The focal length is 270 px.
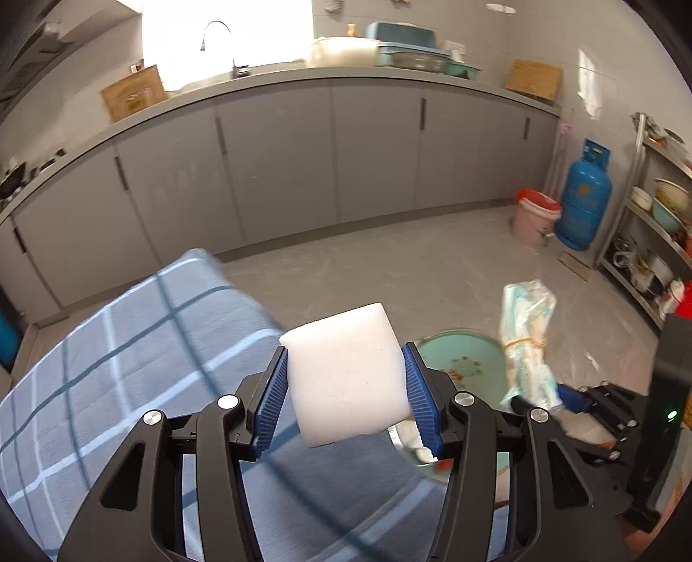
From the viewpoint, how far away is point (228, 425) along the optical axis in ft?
0.20

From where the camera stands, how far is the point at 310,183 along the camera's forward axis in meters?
1.03

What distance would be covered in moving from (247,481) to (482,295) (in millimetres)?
1033

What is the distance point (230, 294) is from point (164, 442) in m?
0.28

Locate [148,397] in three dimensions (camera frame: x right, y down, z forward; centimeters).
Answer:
(-20.1, 11.7, 20.2)

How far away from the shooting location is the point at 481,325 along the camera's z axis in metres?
0.86

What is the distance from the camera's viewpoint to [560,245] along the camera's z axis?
1.20 m

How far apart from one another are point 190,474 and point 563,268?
1602mm

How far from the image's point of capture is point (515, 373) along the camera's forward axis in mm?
182

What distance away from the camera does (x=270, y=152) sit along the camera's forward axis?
896mm

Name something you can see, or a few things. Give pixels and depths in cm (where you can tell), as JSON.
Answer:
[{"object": "basin", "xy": [467, 359], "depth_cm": 39.7}, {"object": "metal shelf rack", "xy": [658, 224]}, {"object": "blue gas cylinder", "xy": [583, 198]}, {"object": "white foam block", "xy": [346, 372], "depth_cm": 11.5}, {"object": "blue checked tablecloth", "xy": [129, 366], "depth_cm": 22.6}, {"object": "red lid", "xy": [535, 196], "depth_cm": 110.1}]

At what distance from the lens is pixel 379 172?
1101 millimetres

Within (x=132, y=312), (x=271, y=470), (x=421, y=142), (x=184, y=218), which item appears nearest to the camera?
(x=271, y=470)

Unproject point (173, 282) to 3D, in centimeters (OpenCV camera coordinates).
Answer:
(-24.4, -0.2, 33.0)

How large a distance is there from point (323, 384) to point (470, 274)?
109.7cm

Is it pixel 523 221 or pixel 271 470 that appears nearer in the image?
pixel 271 470

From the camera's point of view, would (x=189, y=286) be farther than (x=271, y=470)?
Yes

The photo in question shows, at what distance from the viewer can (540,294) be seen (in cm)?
20.4
